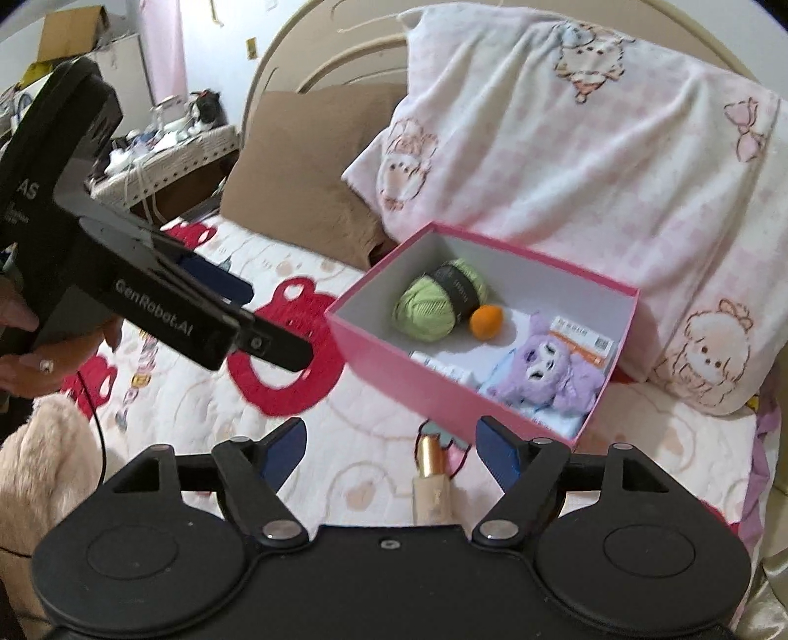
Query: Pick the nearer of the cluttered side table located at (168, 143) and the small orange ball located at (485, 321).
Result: the small orange ball
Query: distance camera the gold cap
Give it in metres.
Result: 0.34 m
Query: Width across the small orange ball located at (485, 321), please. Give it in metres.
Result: 0.04 m
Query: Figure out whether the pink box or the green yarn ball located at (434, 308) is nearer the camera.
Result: the pink box
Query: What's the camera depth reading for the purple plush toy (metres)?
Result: 0.35 m
